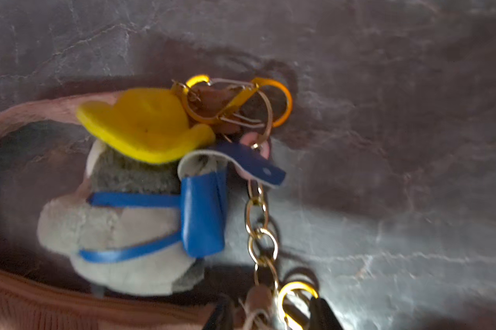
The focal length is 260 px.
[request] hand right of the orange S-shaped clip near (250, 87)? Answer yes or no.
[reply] Yes
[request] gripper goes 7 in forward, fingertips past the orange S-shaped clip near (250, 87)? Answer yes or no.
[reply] Yes
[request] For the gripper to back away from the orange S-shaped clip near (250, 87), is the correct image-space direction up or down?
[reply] down
